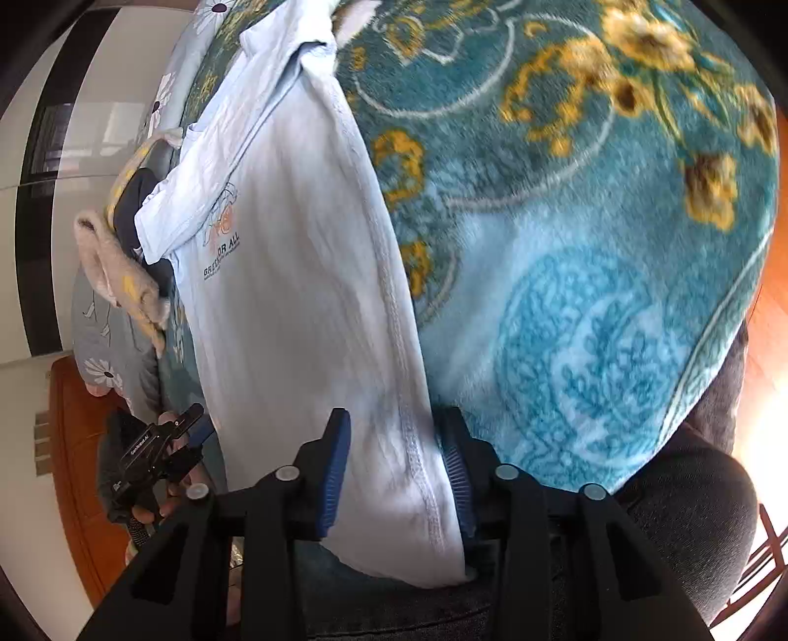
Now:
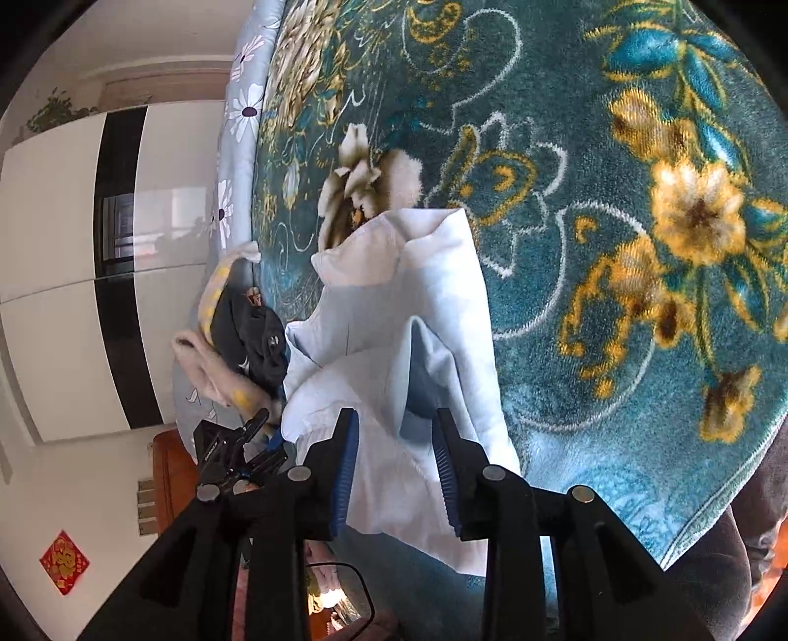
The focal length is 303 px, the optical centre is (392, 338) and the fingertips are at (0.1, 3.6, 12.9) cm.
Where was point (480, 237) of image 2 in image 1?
[425, 37]
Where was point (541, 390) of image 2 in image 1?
[477, 162]
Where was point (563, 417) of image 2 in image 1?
[507, 186]
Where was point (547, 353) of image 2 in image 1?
[487, 122]
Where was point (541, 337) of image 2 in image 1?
[480, 108]
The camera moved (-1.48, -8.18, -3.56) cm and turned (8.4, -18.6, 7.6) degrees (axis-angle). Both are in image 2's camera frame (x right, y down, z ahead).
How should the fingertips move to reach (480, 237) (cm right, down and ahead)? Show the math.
In image 1: (425, 37)
Lens distortion: too large to triangulate
Depth by eye ~ 13.6 cm
Right of the camera ~ 4.2 cm
Down from the camera ~ -4.9 cm
From the fingertips = (right, down, depth) - fingertips = (4.2, -4.9, 13.6) - (0.1, 3.6, 12.9) = (4.1, -8.5, 0.7) cm
Would closing now pinch that exact spot? no
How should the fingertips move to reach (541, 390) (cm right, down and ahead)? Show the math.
In image 1: (477, 162)
Lens distortion: too large to triangulate
Depth by eye ~ 12.5 cm
Right of the camera ~ 6.8 cm
Down from the camera ~ 2.4 cm
From the fingertips = (right, down, depth) - fingertips = (6.8, 2.4, 12.5) - (0.1, 3.6, 12.9) = (6.7, -1.2, -0.4) cm
Would closing now pinch that exact spot? no
